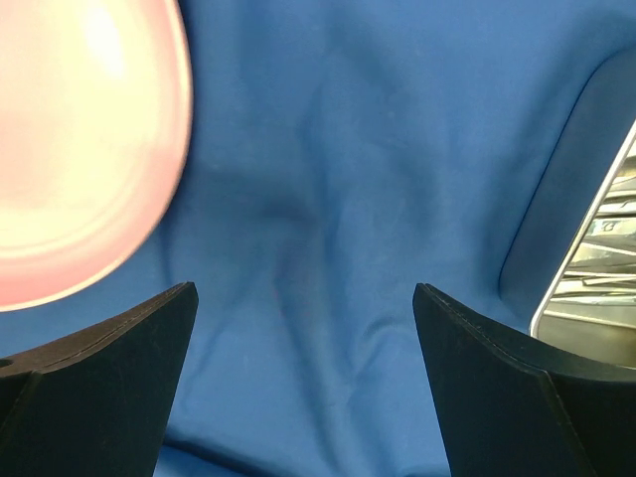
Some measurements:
Operator: Okay, pixel [394, 317] versus pixel [330, 443]: which one's closer to the camera?
Robot: Pixel [394, 317]
Operator: Now determine: pixel [547, 111] or pixel [309, 430], which is farther from the camera?
Robot: Pixel [309, 430]
Operator: What depth does the camera see pixel [215, 179] at?
Robot: Around 7.2 inches
Operator: Looking at this photo, what's the depth of pixel [195, 56]?
Robot: Around 6.4 inches
